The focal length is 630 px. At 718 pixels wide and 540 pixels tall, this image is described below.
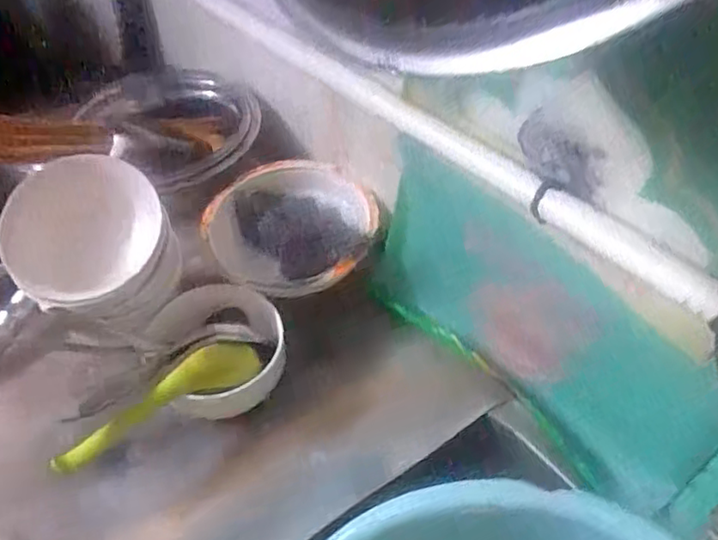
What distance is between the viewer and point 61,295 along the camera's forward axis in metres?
0.437

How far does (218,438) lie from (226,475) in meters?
0.028

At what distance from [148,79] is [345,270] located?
0.303 m

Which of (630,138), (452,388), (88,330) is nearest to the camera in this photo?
(630,138)

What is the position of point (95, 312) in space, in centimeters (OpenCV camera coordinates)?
(-18.4, 3.0, 44.3)

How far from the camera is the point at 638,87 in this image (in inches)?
12.45

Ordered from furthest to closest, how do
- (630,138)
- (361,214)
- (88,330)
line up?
(361,214) > (88,330) > (630,138)

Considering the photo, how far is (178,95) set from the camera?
63.7cm

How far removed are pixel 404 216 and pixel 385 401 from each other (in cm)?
15.0

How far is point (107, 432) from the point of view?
17.26 inches

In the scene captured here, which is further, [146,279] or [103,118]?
[103,118]

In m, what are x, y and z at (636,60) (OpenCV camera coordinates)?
(0.137, -0.103, 0.311)

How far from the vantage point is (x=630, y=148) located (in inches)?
13.10

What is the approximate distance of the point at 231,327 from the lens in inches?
18.84

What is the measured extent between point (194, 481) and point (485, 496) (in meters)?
0.218

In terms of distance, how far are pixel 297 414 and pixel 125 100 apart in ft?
1.206

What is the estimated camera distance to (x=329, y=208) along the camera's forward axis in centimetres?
58.5

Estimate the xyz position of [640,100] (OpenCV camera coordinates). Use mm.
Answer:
(141, -85, 318)

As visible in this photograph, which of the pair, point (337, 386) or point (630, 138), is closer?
point (630, 138)

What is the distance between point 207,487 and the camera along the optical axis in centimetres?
47.4

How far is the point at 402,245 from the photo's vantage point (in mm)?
527

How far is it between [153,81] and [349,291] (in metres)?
0.307
